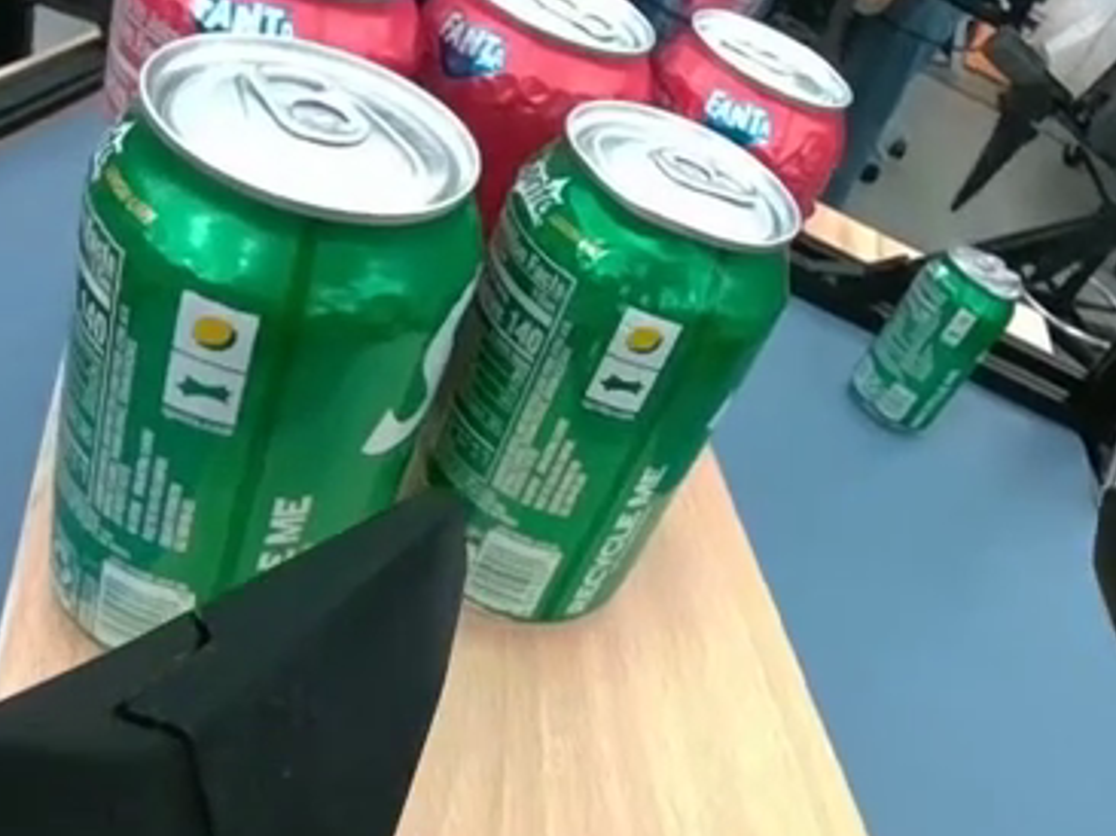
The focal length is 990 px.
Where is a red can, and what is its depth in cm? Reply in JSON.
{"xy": [748, 80], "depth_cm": 28.2}
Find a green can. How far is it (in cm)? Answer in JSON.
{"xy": [279, 224], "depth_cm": 15.5}
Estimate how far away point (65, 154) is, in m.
0.526
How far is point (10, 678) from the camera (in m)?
0.198
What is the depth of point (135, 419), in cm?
16.7
